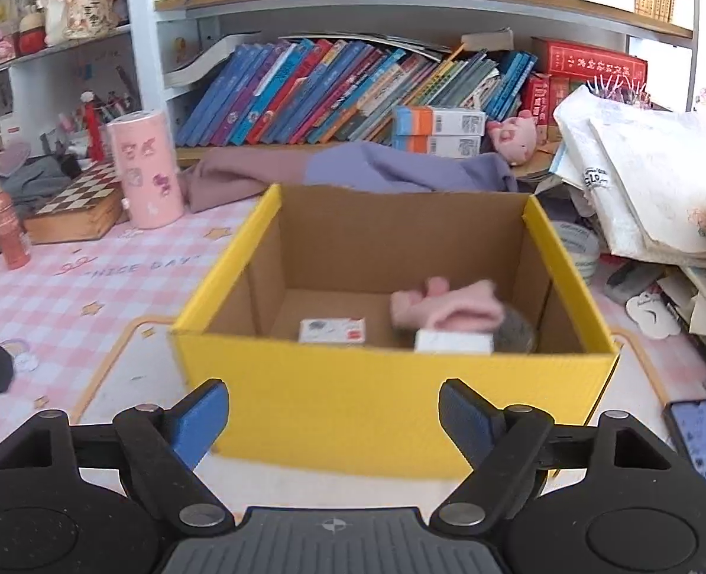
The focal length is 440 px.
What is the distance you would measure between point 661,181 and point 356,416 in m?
0.494

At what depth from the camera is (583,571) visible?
1.66 inches

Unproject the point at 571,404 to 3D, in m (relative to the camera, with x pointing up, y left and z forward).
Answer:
(-0.065, -0.121, 0.217)

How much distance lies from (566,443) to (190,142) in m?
0.836

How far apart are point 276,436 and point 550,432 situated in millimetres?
208

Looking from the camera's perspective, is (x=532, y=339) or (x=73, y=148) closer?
(x=532, y=339)

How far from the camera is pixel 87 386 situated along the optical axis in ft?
1.099

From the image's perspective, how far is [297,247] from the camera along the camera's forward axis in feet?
1.397

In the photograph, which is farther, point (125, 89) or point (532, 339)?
point (125, 89)

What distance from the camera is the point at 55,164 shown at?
68.1cm

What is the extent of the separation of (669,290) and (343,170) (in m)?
0.472

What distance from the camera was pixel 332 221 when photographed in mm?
406

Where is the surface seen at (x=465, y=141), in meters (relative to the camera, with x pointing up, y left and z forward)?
(0.236, -0.185, 0.677)

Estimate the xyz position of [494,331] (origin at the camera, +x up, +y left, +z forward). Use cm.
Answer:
(-3.1, -10.1, 30.3)

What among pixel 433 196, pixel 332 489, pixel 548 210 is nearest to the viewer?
pixel 332 489

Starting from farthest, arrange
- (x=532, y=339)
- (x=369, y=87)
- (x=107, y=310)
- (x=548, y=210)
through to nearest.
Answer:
(x=369, y=87) > (x=548, y=210) > (x=107, y=310) > (x=532, y=339)

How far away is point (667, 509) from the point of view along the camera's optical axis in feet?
0.163

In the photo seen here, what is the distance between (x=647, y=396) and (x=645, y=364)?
0.044 metres

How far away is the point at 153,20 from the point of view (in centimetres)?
57.6

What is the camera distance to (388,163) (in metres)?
0.650

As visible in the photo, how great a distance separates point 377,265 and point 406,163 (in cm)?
28.9

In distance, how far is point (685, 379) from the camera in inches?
12.78

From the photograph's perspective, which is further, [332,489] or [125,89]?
[125,89]
